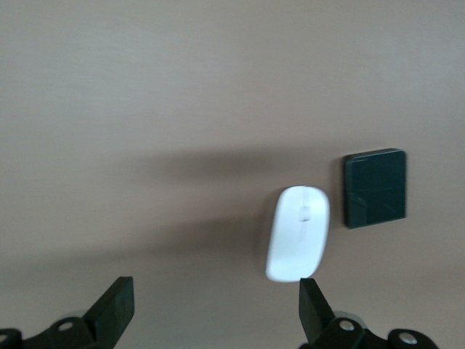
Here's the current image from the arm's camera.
Operator: Distance of the mouse from the lens? Tell me briefly.
Robot: I'd estimate 31.7 cm.
Operator: How wide is the mouse, so I know how far to open the claw? Tell me briefly.
Robot: I'd say 6.7 cm.
Operator: How far back from the lens is the phone? Tell me briefly.
Robot: The depth is 32.1 cm.
